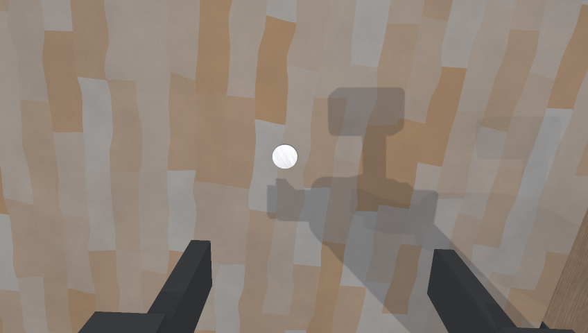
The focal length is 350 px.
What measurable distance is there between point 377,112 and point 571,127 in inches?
5.59

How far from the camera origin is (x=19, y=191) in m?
0.267

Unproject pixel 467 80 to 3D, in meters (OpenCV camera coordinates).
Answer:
(0.121, -0.059, 0.245)

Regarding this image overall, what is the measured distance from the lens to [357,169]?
10.41 inches

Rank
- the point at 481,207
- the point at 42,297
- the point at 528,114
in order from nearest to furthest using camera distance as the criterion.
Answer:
the point at 528,114, the point at 481,207, the point at 42,297

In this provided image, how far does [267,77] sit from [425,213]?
159 millimetres

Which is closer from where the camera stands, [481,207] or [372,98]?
[372,98]

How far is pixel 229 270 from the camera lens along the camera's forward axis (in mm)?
290

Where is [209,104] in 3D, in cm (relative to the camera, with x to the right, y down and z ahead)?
(-5.9, -4.4, 24.8)

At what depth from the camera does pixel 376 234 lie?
0.281m

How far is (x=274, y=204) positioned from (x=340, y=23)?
0.452 feet

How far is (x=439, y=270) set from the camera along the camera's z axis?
11.6 centimetres

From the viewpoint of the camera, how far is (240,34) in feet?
0.768

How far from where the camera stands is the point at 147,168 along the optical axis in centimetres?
26.3

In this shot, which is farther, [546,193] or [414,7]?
[546,193]

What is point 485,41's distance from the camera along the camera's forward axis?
0.237m

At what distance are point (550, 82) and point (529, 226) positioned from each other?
11.2 centimetres
